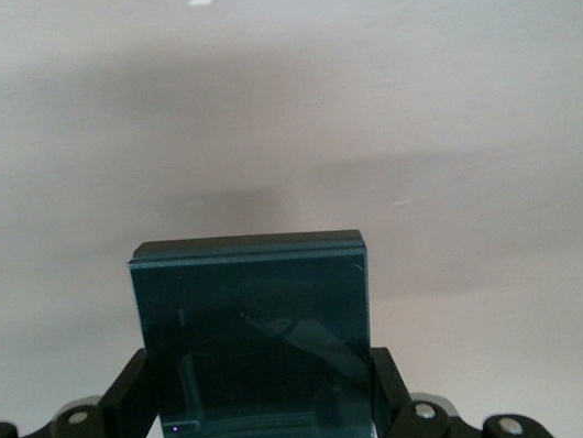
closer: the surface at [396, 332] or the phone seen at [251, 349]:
the phone seen at [251, 349]
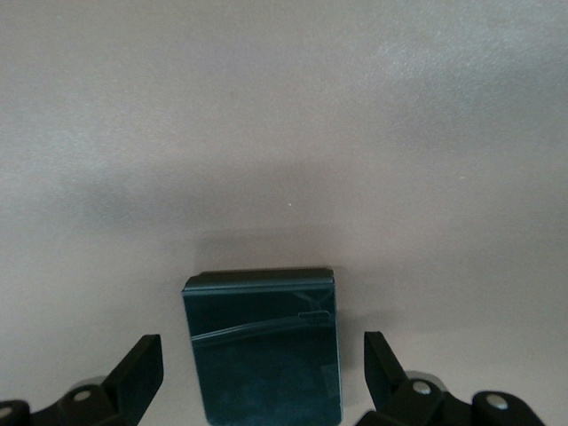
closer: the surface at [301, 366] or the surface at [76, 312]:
the surface at [301, 366]
